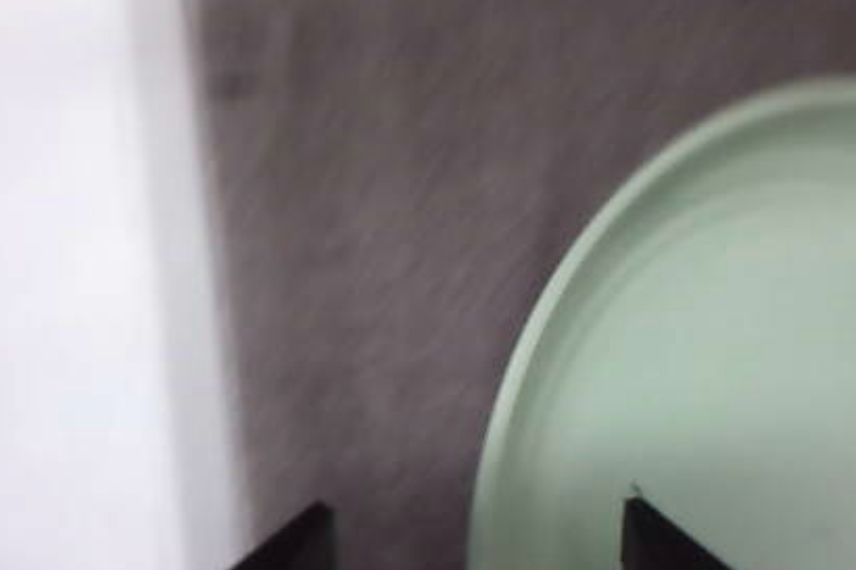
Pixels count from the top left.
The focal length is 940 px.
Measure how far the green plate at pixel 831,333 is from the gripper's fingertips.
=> 152 mm.
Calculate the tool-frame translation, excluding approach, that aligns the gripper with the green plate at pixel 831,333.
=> Right 91 mm, down 22 mm.
